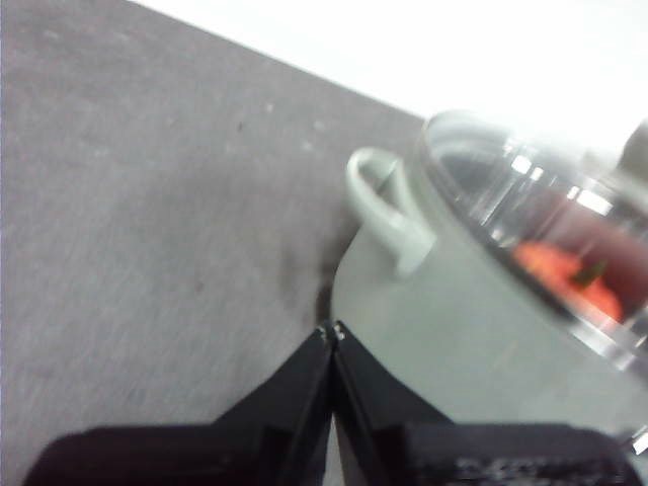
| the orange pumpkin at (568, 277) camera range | 30.2 centimetres |
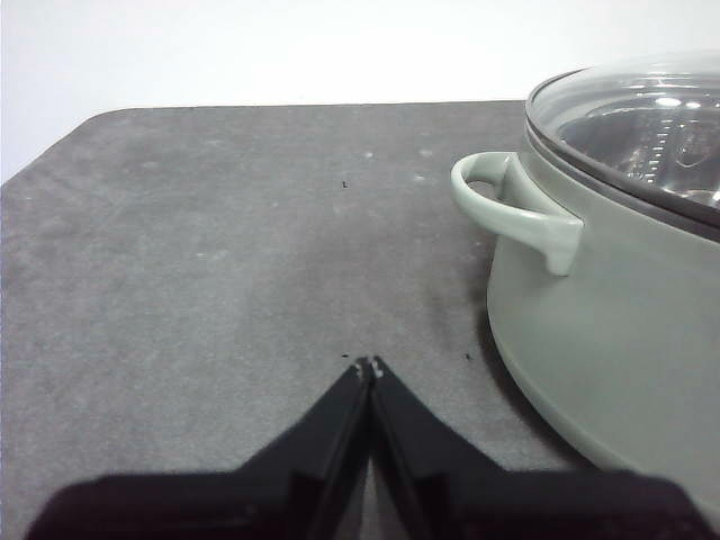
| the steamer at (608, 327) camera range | 19.2 centimetres |
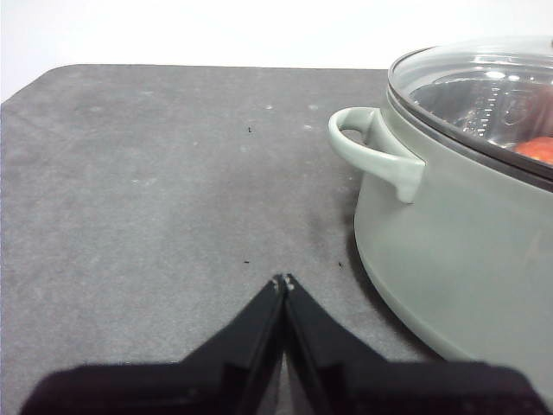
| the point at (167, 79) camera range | 65.7 centimetres |
